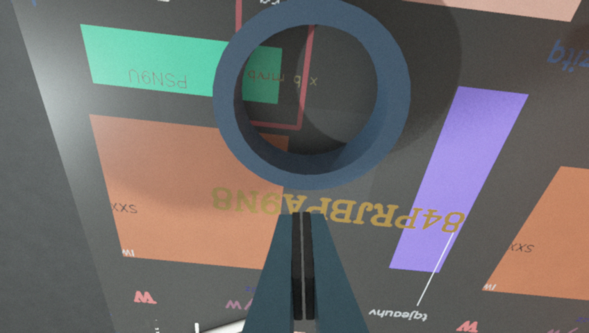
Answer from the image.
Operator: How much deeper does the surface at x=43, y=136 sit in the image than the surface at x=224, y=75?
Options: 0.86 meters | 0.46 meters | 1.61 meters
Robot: 0.86 meters
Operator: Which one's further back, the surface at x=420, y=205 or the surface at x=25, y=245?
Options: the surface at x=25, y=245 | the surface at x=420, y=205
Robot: the surface at x=25, y=245
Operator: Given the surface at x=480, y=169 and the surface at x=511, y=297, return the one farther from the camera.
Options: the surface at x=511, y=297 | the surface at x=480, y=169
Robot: the surface at x=511, y=297
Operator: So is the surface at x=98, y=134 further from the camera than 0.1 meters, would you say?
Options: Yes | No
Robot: Yes
